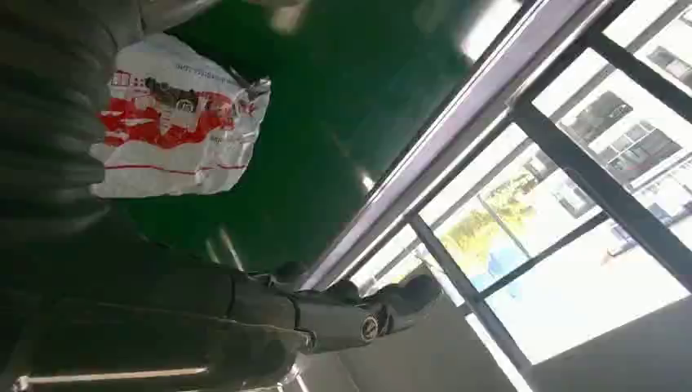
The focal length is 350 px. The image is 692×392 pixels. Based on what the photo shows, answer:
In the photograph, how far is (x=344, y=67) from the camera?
37.4cm

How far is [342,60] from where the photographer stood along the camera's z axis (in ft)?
1.19
